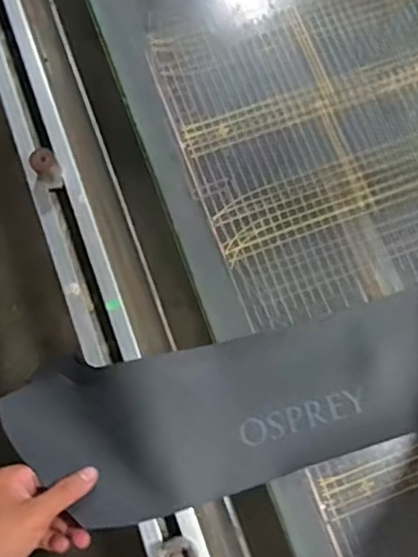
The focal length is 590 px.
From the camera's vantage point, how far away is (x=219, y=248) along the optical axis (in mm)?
623

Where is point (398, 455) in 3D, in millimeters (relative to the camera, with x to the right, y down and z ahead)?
(183, 170, 557)

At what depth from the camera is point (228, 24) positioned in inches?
27.31

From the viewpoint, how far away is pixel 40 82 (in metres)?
0.668

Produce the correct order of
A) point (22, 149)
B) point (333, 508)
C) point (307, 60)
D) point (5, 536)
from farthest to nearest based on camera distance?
point (307, 60) > point (22, 149) > point (333, 508) > point (5, 536)

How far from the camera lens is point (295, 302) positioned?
0.605 m

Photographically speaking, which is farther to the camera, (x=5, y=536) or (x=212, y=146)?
(x=212, y=146)

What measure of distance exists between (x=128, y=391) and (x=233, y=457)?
116 millimetres

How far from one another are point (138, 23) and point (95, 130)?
136mm

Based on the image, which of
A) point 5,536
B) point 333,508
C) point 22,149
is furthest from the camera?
point 22,149

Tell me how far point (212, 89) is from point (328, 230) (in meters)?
0.209

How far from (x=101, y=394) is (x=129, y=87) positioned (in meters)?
0.347

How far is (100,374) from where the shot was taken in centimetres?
55.8

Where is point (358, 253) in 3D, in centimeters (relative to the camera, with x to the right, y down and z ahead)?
(15.7, -2.7, 61.6)

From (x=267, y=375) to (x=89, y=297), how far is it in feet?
0.642

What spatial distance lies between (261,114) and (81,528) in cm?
46.0

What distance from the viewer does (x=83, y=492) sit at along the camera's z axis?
50.4cm

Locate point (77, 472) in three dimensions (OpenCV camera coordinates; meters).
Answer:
(-0.113, 0.167, 0.513)

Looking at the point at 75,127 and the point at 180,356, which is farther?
the point at 75,127

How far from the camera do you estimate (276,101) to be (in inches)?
26.37

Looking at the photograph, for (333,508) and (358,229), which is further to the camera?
(358,229)

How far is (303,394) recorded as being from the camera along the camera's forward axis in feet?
1.881

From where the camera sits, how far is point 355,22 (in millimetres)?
693
